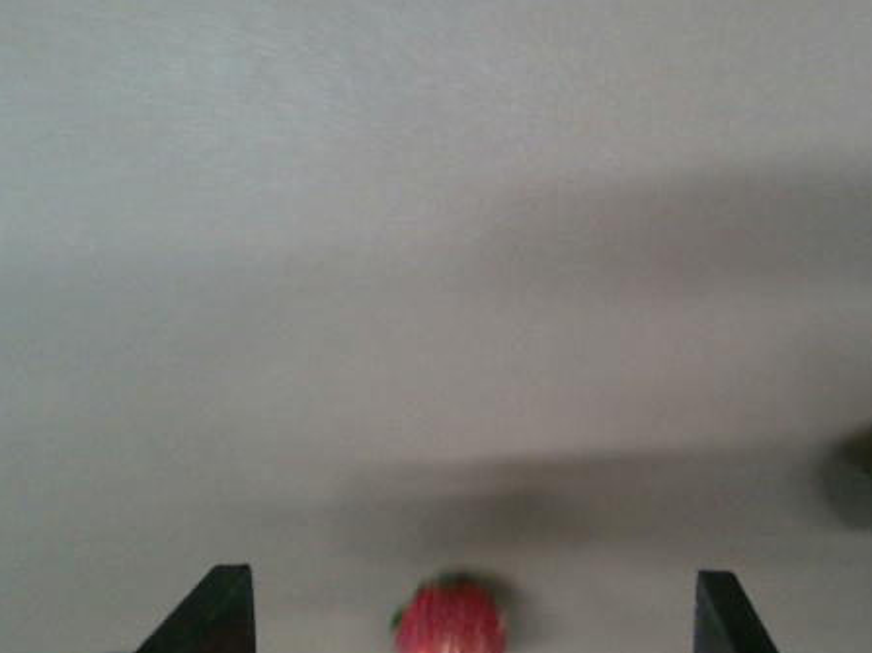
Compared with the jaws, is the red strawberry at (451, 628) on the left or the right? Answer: Left
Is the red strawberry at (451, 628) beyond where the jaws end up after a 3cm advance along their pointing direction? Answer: Yes
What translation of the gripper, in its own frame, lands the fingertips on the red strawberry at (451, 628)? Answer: 1.1cm to the left, 3.5cm down and 4.3cm forward
